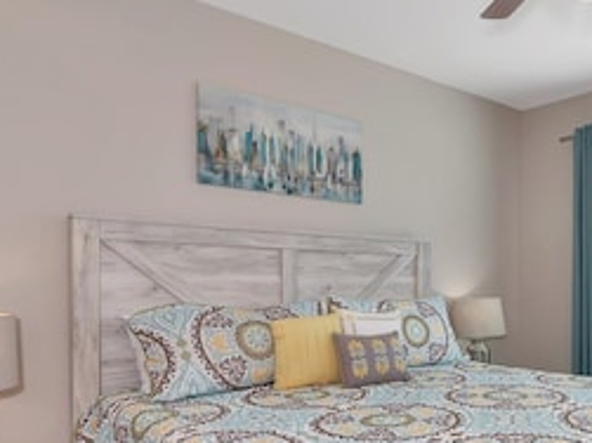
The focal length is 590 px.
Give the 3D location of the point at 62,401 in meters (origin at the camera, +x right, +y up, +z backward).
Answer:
(-0.92, -0.77, -2.65)

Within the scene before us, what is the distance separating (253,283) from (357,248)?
26.1 inches

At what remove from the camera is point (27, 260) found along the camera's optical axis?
8.80 feet

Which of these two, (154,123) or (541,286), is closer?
(154,123)

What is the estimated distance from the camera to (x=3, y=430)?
2.53 meters

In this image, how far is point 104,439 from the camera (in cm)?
231

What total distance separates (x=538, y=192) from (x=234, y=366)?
286cm

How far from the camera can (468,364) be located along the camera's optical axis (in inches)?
115

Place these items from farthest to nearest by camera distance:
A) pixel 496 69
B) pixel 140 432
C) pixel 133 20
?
pixel 496 69, pixel 133 20, pixel 140 432

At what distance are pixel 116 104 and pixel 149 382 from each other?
1.26 metres

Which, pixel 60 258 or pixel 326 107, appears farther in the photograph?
pixel 326 107

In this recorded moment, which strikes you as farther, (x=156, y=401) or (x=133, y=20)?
(x=133, y=20)

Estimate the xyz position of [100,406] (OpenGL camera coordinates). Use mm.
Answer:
(-733, -750, -2495)

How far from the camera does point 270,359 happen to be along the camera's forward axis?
255cm

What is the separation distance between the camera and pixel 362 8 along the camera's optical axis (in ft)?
10.0

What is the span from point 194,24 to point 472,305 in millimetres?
2207

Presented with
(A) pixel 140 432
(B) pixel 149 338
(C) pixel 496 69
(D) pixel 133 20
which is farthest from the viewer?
(C) pixel 496 69

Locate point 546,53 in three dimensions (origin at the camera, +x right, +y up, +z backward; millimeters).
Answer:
(1493, 995, -3357)

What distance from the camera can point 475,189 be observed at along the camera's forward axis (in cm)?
415

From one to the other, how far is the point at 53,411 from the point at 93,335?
336 mm

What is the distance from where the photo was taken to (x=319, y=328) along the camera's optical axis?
259 centimetres

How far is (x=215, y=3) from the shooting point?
317cm

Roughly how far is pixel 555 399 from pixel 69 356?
1.99 metres
